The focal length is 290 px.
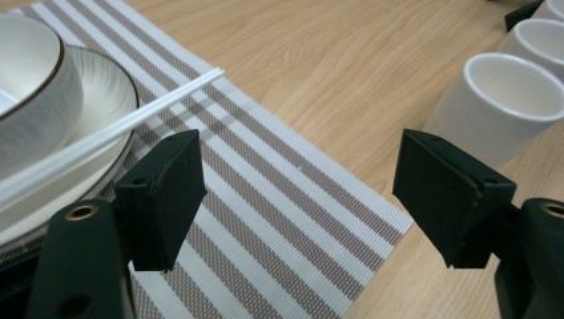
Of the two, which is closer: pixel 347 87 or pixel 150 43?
pixel 347 87

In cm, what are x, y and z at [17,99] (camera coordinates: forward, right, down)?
(18.9, -17.4, -4.0)

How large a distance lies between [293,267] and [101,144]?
14.0 cm

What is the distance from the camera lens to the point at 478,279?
0.18m

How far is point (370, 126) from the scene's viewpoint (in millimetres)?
247

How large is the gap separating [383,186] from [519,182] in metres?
0.11

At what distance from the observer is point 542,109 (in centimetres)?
19.0

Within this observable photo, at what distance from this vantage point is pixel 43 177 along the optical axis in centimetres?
16.0

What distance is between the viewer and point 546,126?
16.7 cm

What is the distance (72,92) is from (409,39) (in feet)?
1.08

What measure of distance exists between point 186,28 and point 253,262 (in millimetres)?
265

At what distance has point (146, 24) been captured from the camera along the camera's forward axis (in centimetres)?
31.5

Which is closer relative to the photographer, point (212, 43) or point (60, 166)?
point (60, 166)

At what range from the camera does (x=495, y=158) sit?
19.1 centimetres

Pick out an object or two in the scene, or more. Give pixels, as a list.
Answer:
- bowl (33,85)

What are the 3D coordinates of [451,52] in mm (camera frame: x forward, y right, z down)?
(318, 188, -119)

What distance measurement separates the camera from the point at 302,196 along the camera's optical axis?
20.4cm

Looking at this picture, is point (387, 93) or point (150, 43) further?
point (150, 43)
